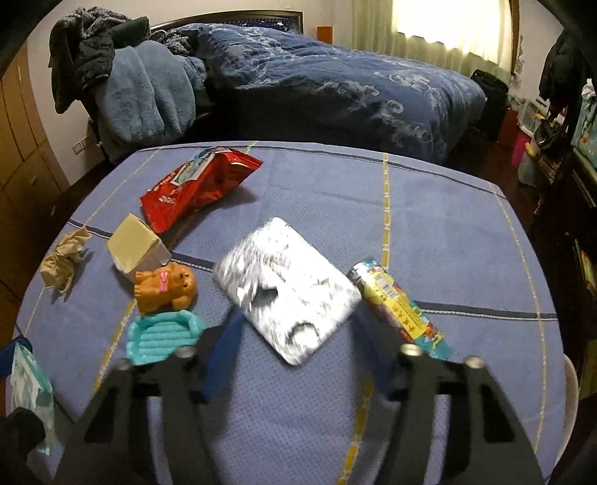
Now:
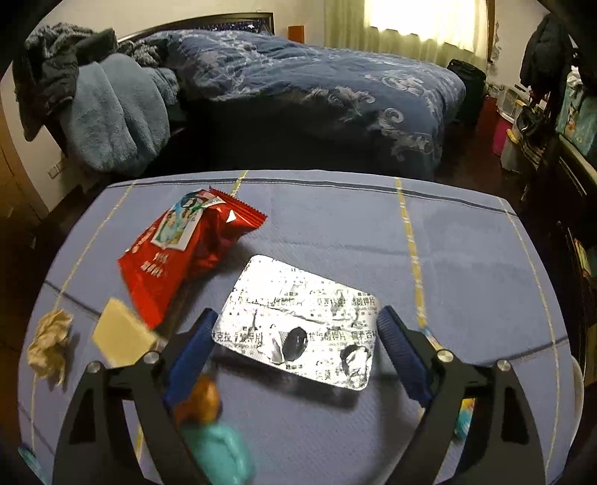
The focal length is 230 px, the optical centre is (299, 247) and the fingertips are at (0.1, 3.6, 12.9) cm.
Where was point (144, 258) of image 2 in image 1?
[162, 193]
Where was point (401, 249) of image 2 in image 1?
[376, 201]
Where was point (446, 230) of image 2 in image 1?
[426, 194]
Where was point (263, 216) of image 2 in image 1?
[261, 163]
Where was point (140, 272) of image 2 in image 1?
[157, 202]
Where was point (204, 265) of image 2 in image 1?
[210, 196]
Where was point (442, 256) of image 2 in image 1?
[416, 211]
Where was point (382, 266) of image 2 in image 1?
[356, 211]
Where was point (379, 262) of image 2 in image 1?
[354, 207]
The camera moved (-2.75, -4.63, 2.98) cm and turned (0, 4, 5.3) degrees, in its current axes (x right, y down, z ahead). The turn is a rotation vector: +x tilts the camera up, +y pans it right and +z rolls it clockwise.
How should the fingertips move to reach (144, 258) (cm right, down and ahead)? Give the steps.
Same point in image 1: (162, 193)
Lens distortion: too large to triangulate
Depth by eye: about 14.5 cm
Right of the camera: about -11.7 cm
Down from the camera: about 0.8 cm
Offset = (right, down, depth) - fingertips = (-11.7, 0.8, 14.5) - (0.1, 3.6, 12.9) = (-11.8, -2.8, 1.6) cm
Is that point where the fingertips would close? no
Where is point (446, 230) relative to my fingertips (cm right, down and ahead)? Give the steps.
Same point in image 1: (426, 194)
Lens distortion: too large to triangulate
Depth by eye: about 17.2 cm
Right of the camera: about 13.0 cm
Down from the camera: about -1.6 cm
Offset = (right, down, depth) - fingertips = (13.0, -1.6, 17.2) - (0.1, 3.6, 12.9) = (12.9, -5.2, 4.3) cm
Is that point where the fingertips would close? no
